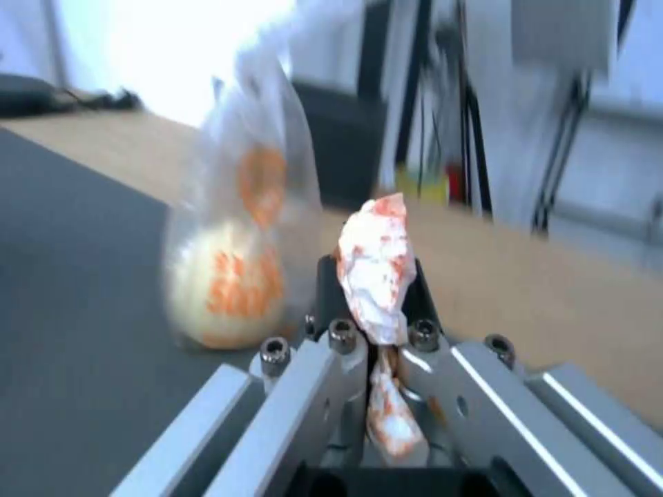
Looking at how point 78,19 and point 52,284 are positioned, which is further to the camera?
point 78,19

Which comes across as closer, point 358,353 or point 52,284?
point 358,353

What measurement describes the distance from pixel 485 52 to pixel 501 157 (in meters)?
0.571

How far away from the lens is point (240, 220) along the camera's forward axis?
0.198 metres

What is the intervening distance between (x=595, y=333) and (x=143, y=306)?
39.8 centimetres

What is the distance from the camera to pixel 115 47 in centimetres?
68.0

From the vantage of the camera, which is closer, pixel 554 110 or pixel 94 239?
pixel 94 239

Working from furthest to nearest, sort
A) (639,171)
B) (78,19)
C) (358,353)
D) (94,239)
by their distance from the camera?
1. (639,171)
2. (78,19)
3. (94,239)
4. (358,353)

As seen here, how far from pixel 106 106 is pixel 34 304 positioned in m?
0.523

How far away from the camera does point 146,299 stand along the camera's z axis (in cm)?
24.0

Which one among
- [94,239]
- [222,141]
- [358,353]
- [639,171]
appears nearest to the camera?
[358,353]

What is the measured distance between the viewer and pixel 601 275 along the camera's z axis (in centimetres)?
43.2

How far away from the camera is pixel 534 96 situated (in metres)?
2.267

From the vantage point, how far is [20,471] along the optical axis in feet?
0.489

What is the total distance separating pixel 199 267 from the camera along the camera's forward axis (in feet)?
0.657

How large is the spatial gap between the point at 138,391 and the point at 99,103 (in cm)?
60.6

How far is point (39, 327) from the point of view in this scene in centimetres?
20.6

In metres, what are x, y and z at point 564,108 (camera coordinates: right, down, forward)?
(1.488, -0.684, 2.152)

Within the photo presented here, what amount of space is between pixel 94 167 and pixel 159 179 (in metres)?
0.076

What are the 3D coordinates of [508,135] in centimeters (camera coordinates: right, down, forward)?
(126.4, -61.7, 241.8)

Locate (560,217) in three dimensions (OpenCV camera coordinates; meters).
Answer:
(1.670, -0.176, 2.462)

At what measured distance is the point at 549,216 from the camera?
2.459 meters

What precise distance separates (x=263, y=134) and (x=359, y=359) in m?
0.128
